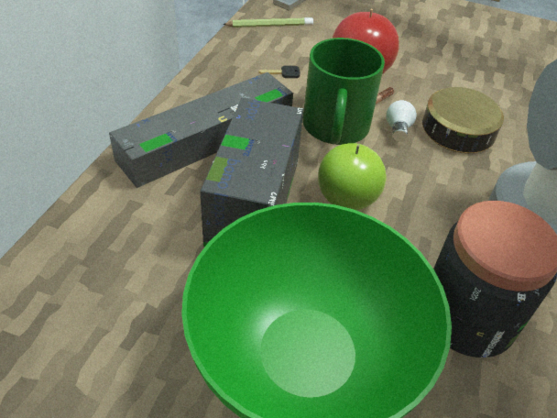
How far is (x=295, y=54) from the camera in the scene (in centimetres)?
73.3

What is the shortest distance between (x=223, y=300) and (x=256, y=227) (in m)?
0.06

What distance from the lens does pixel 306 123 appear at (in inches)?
24.53

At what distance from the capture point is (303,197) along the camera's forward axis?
55.8 centimetres

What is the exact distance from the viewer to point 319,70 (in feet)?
1.84

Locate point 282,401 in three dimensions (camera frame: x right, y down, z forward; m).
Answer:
(0.003, 0.139, 0.411)

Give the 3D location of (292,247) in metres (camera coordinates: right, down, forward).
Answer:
(0.012, 0.032, 0.469)

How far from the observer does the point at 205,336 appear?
40.8 centimetres

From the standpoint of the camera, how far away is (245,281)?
1.496 ft

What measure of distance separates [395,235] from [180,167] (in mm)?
244

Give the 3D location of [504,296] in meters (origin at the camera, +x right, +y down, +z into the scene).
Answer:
(0.155, 0.060, 0.384)

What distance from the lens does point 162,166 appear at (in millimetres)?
556

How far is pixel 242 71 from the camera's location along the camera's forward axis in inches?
27.56

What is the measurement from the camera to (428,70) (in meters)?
0.73
